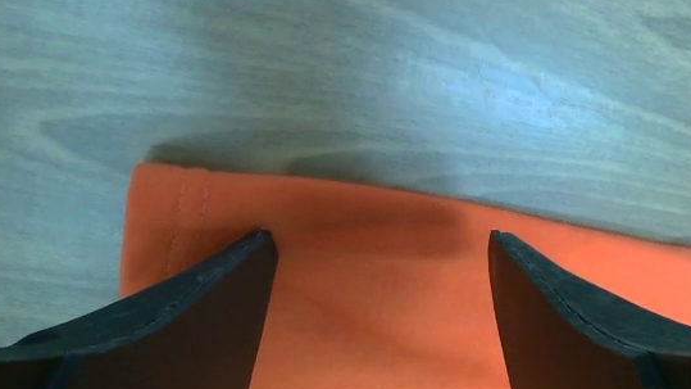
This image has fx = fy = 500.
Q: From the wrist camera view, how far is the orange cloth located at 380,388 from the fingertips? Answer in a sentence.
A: The distance from the fingertips to the orange cloth located at 380,388 is 2.4 in.
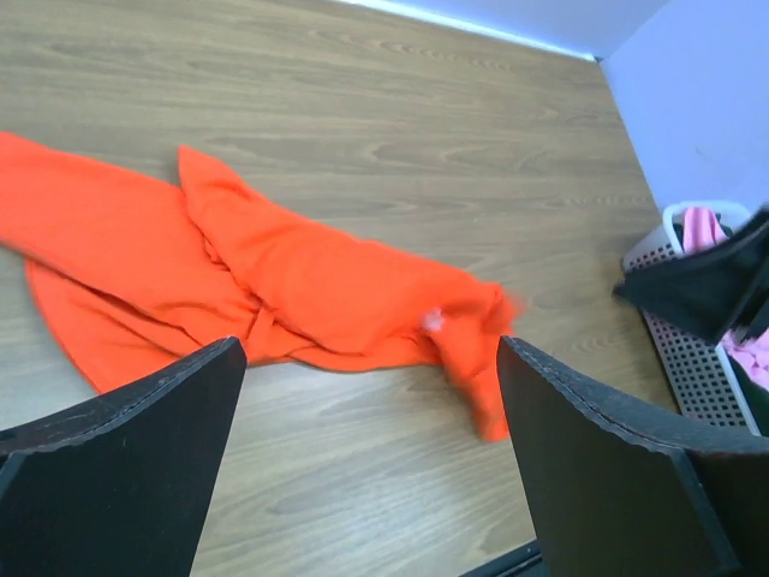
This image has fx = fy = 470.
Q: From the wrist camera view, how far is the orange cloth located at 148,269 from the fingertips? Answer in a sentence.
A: The distance from the fingertips to the orange cloth located at 148,269 is 12.5 in.
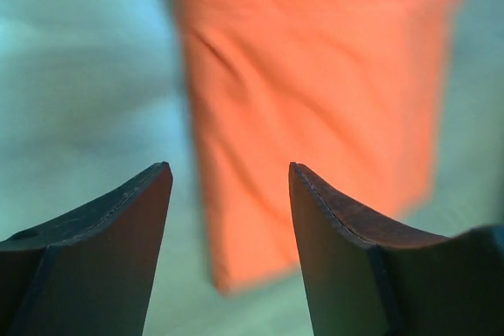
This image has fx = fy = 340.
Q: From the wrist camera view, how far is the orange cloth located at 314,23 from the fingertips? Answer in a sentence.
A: The distance from the fingertips to the orange cloth located at 314,23 is 4.9 in.
